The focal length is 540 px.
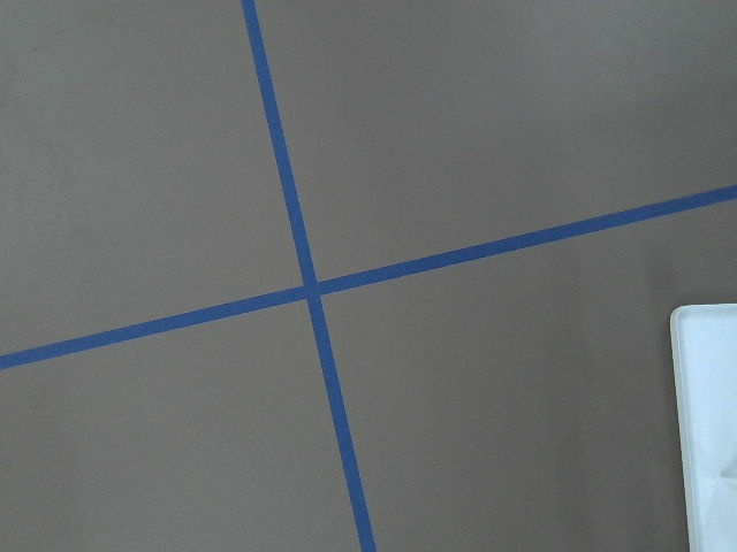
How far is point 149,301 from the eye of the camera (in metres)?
0.394

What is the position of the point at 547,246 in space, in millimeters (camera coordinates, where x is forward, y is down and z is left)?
(389, -24, -130)

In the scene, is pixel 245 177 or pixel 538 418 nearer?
pixel 538 418

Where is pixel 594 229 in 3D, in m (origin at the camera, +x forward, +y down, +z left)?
(0.389, -0.036, -0.164)

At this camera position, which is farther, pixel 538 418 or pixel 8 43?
pixel 8 43

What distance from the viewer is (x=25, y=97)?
1.357ft

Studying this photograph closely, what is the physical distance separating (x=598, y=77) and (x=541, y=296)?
6.74 inches

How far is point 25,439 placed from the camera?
0.386m

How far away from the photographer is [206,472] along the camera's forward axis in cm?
38.0

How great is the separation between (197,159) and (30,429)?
0.232 m

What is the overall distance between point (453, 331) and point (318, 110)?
7.62 inches

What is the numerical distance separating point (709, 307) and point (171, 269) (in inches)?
15.28

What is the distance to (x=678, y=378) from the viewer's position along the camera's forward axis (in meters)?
0.372

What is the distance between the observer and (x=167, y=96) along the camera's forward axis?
1.345 ft

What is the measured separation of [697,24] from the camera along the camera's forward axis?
40.4 cm

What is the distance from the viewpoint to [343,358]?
38.5 centimetres

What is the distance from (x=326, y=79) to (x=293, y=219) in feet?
0.362

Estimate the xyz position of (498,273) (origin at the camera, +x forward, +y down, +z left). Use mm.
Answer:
(388, -4, -93)

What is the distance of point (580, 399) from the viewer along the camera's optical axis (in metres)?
0.377

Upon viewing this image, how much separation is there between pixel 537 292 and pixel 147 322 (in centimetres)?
28.4

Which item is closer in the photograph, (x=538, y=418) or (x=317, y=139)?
(x=538, y=418)
